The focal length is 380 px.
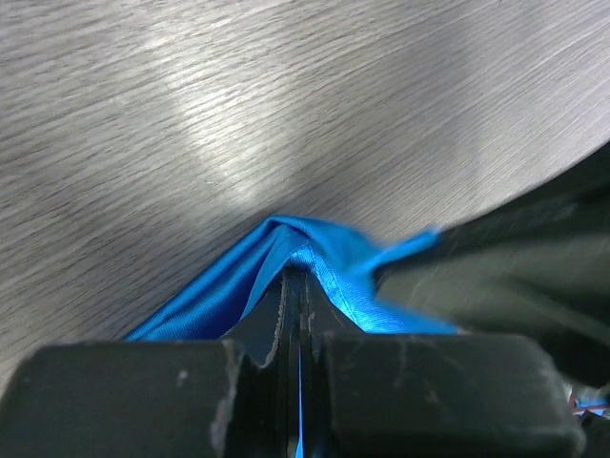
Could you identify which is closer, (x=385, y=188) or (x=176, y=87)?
(x=176, y=87)

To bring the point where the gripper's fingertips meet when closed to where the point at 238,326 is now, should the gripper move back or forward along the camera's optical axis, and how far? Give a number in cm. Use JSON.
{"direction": "back", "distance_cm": 6.0}

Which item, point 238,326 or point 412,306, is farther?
point 412,306

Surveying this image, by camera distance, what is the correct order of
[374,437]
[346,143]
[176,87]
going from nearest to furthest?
1. [374,437]
2. [176,87]
3. [346,143]

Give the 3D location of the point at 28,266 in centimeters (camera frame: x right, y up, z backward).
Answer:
(-7.8, -1.0, -10.3)

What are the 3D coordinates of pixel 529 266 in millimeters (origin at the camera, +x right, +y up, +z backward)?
(65, -10, -108)

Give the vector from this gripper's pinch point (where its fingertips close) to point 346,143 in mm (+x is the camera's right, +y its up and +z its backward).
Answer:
(20, 55, -9)

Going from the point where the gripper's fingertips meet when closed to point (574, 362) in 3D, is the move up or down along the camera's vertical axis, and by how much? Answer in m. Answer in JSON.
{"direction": "down", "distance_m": 0.025}

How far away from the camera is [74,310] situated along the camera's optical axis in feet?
0.378

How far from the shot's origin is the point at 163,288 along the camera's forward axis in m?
0.131

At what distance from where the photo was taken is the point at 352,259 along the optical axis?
0.452ft

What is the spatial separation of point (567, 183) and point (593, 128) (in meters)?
0.273

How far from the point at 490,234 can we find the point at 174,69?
110mm

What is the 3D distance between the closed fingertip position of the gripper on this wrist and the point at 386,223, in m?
0.067

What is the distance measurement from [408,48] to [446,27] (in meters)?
0.027

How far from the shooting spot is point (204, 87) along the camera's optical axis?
0.115m

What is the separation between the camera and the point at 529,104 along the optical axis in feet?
0.792

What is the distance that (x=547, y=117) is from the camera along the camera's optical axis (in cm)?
26.4

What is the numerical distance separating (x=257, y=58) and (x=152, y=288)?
8.5 cm

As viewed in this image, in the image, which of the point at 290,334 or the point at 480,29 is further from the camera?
the point at 480,29

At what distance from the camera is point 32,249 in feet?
0.337

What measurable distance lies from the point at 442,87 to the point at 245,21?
0.360ft

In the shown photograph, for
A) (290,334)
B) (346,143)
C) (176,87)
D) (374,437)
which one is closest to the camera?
(374,437)

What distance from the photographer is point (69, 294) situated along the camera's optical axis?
11.3 centimetres

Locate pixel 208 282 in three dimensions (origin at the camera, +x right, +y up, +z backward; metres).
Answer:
(-0.036, -0.019, -0.139)

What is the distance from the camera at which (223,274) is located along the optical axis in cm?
14.2

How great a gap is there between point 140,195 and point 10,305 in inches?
1.84
